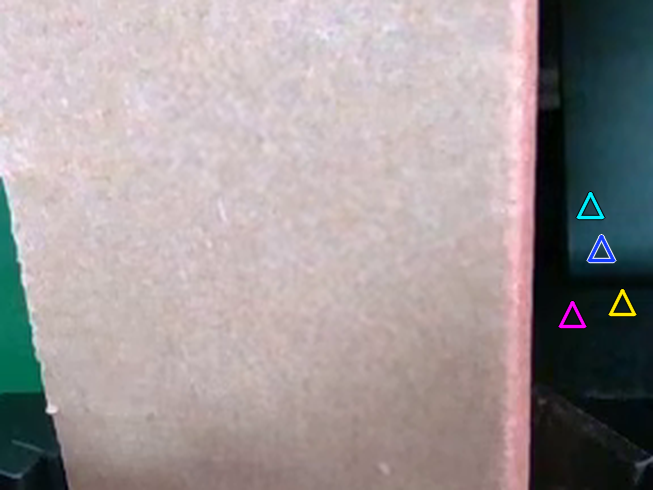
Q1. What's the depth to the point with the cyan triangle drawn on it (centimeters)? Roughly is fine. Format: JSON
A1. {"estimate_cm": 39}

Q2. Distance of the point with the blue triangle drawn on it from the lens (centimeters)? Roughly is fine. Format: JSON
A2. {"estimate_cm": 39}

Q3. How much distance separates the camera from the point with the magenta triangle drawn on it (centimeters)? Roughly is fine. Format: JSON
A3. {"estimate_cm": 38}

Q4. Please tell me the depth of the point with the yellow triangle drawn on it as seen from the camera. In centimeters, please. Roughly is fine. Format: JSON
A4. {"estimate_cm": 38}

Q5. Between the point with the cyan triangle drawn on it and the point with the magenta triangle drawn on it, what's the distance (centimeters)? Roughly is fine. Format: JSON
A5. {"estimate_cm": 4}

